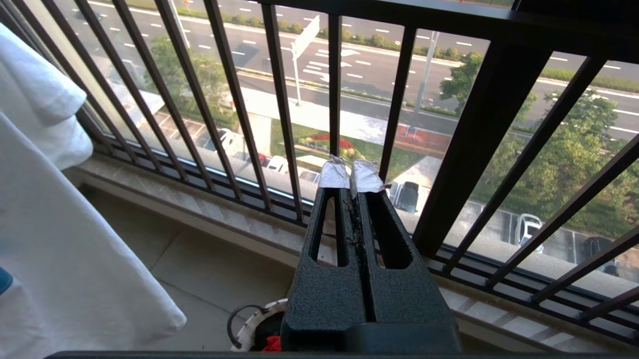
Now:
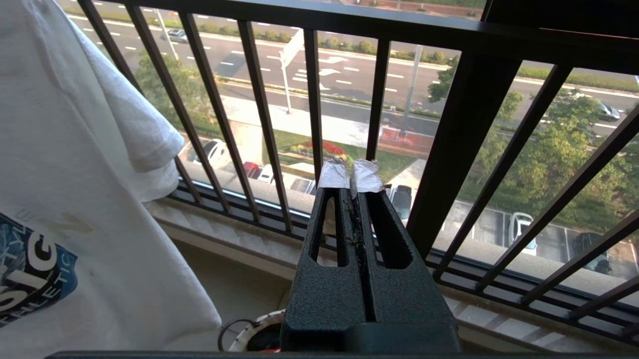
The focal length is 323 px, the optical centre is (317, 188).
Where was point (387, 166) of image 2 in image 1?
[395, 162]
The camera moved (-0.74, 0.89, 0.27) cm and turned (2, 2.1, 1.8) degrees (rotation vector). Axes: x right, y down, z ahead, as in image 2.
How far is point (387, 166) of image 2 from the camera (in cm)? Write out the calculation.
Match in image 1: (395, 162)
Lens distortion: small
Corrected for the turn = (395, 162) rotated by (-2, -2.1, -1.8) degrees = (382, 171)
Shift in x = 382 - 387 = -5 px, too small to triangulate
Estimated depth ≈ 74.5 cm
